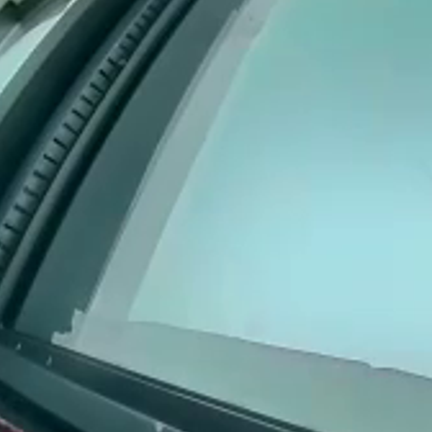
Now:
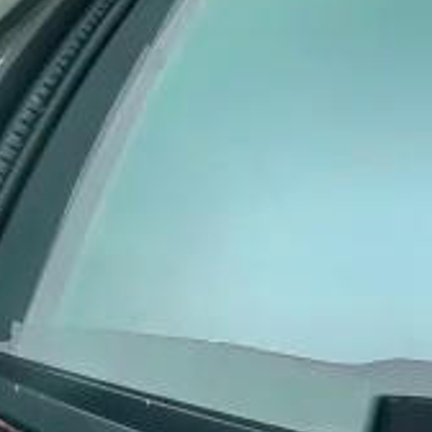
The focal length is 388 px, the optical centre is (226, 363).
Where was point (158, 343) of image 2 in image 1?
[286, 362]
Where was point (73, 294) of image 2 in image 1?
[154, 288]
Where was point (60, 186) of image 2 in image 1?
[134, 159]
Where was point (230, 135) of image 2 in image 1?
[360, 120]
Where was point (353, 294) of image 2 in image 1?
out of view
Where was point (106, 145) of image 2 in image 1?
[188, 118]
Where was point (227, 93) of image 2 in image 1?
[347, 74]
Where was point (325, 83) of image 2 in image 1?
out of view
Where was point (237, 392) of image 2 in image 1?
out of view
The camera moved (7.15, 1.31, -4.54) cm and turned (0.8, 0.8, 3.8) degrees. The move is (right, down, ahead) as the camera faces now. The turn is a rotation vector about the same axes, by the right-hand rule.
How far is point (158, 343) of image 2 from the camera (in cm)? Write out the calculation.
Same point in image 1: (286, 362)
Lens distortion: small
Corrected for the turn = (286, 362) rotated by (-0.8, -0.8, -3.8) degrees = (280, 364)
Disparity in x = 280 - 158 = 122 px
Pixels from centre = 280 - 226 = 54 px
Depth = (focal length · move right - pixels from centre · move ahead) / disparity = (388 · 7.15 - 54 · (-4.54)) / 122 = (2774.2 - (-245.16)) / 122 = 3019.36 / 122 = 24.7 cm
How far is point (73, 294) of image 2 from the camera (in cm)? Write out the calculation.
Same point in image 1: (154, 288)
Lens distortion: too large to triangulate
Depth ≈ 31.3 cm
